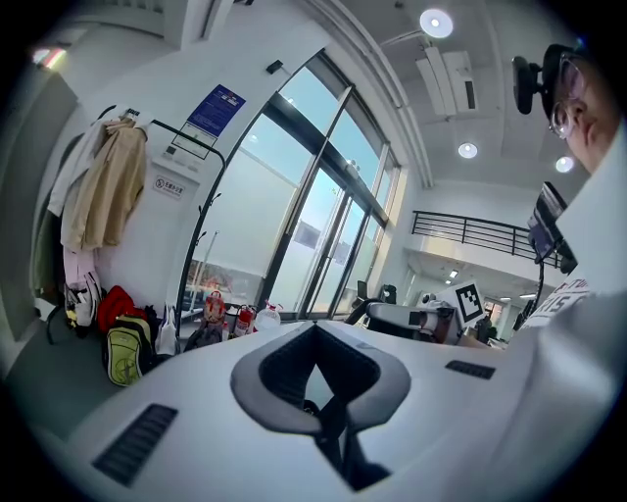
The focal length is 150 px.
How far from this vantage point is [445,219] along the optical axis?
3626 millimetres

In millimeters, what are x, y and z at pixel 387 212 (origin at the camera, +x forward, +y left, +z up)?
(3682, -1963, 1034)

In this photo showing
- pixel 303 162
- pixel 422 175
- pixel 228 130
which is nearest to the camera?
pixel 228 130

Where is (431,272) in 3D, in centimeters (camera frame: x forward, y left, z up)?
(473.2, -443.8, -81.5)

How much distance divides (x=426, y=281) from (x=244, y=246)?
614.3 centimetres

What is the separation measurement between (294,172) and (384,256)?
287.7 centimetres

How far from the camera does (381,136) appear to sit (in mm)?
3053

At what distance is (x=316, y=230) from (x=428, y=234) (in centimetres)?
387.9

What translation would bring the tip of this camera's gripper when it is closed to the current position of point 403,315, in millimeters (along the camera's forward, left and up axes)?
(80, -123, -42)

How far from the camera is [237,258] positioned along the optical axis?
1609 mm

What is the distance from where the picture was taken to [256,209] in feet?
5.361

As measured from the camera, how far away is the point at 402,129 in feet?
9.178

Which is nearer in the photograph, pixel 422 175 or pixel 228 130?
pixel 228 130

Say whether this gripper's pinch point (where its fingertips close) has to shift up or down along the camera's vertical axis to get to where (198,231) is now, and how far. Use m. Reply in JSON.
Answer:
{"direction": "up", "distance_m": 0.182}

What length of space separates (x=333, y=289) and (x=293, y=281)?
100.3 centimetres

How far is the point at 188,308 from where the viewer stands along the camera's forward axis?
1282 millimetres

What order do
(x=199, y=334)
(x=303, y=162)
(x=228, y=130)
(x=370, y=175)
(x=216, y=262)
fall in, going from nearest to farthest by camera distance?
(x=199, y=334) < (x=228, y=130) < (x=216, y=262) < (x=303, y=162) < (x=370, y=175)

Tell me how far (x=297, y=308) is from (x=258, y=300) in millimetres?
774

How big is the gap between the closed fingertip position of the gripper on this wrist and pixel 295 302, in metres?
2.370

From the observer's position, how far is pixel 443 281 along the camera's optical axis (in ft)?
14.499

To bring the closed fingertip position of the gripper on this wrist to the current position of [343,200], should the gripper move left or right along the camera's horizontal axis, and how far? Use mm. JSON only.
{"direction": "right", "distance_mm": 492}

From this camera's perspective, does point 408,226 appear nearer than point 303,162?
No

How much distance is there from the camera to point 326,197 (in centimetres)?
227.1

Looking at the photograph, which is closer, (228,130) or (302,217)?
(228,130)

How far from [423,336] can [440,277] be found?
249.05 inches

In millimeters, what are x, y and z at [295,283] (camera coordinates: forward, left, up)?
(2240, 295, -514)

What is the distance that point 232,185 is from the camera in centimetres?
140.6
